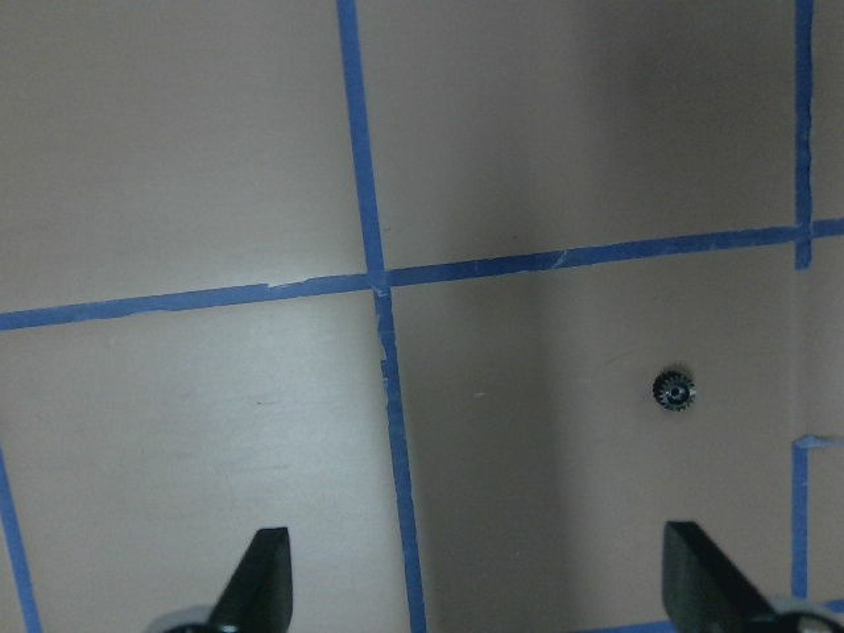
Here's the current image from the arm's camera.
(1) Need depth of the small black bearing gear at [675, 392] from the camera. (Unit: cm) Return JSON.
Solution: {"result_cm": 36.1}
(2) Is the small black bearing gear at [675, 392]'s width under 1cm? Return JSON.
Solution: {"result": false}
